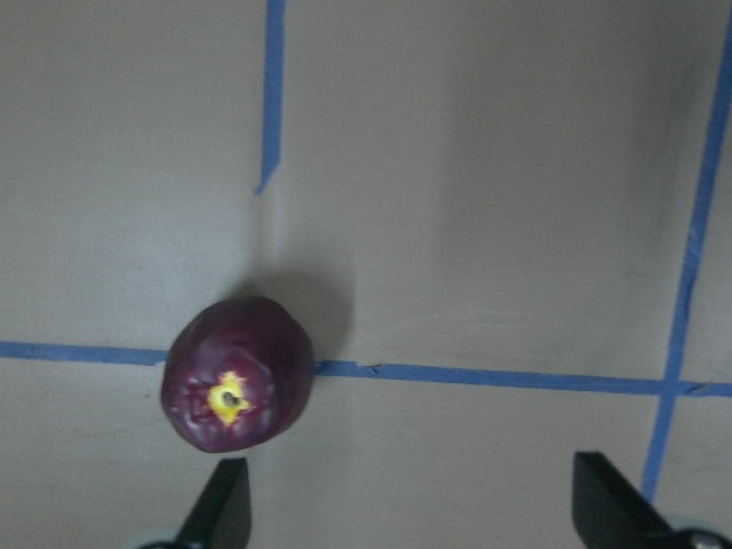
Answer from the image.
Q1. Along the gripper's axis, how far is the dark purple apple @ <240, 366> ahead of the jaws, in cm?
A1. Approx. 8.4 cm

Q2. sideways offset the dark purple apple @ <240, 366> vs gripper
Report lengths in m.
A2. Left 0.070 m

